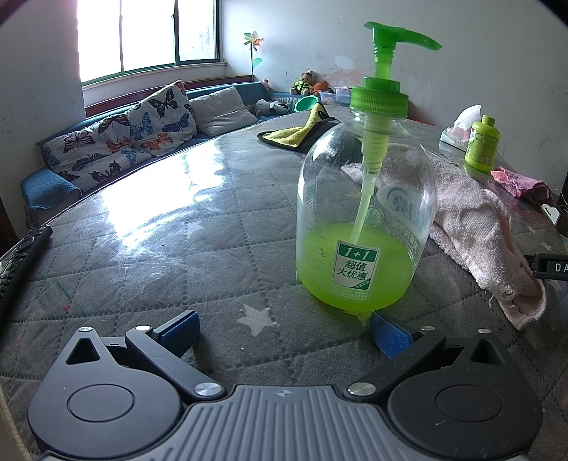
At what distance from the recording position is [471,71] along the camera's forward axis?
1.437 metres

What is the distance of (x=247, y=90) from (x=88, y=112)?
1549mm

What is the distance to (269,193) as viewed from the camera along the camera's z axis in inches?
11.68

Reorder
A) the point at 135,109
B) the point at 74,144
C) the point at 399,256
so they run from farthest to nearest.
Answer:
the point at 135,109
the point at 74,144
the point at 399,256

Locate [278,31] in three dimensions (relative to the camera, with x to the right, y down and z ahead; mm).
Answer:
(-86, -2324, 2113)

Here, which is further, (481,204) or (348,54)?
(348,54)

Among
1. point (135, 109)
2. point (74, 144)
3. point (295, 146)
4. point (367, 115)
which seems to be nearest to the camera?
point (367, 115)

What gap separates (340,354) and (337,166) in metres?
0.102

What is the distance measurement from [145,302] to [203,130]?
1.968 metres

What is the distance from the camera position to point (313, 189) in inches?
5.29

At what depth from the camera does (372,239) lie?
0.128m

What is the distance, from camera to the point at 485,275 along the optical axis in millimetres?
153

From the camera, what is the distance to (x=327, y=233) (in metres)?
0.137

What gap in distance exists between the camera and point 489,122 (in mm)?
376

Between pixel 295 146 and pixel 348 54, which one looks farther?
pixel 348 54

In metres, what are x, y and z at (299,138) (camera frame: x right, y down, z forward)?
(0.023, -0.192, 0.435)

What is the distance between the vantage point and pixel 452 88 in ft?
5.418

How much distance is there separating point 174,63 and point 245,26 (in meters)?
0.916

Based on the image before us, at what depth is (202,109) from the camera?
1.778 meters

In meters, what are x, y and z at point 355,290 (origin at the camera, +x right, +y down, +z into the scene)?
(0.039, 0.024, 0.146)

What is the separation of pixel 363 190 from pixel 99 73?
2777 mm

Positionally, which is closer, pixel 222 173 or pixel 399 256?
pixel 399 256

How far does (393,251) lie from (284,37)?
300.6cm
